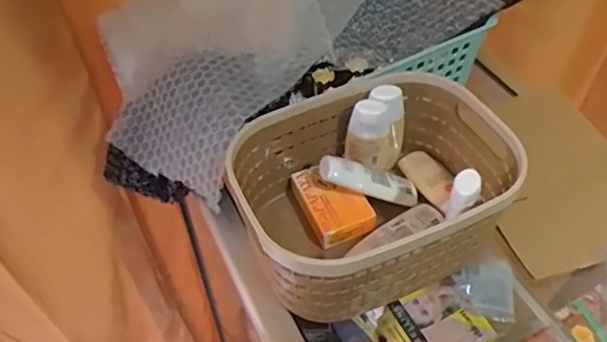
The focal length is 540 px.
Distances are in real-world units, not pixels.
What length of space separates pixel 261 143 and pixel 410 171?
0.149 meters

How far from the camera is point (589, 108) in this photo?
32.21 inches

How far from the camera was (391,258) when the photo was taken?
1.240ft

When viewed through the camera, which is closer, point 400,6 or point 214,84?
point 214,84

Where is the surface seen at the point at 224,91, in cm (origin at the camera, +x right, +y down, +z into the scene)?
(-6.9, -6.9, 47.6)

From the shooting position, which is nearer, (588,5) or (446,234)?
(446,234)

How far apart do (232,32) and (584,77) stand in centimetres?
56.6

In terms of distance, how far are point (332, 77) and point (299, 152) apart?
0.101 meters

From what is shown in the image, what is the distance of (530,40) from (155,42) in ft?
1.733

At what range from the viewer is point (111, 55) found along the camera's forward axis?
0.543m

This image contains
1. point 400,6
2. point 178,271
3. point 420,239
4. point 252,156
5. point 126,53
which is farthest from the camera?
point 178,271

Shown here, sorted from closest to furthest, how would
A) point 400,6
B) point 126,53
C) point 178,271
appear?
point 126,53, point 400,6, point 178,271

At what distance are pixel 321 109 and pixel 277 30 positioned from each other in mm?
99

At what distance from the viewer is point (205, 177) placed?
1.515 ft

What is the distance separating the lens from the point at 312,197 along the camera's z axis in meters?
0.484

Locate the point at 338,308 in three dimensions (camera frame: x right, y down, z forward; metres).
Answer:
(0.027, 0.104, 0.412)

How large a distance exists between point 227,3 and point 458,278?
41.4cm

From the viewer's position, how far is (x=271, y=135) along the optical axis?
46.1 centimetres

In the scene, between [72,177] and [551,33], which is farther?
[551,33]

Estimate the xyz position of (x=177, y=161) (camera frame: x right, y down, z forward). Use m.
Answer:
(-0.113, -0.009, 0.489)

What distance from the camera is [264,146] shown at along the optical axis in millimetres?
464

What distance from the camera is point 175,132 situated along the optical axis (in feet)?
1.608

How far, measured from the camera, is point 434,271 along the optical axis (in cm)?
43.0
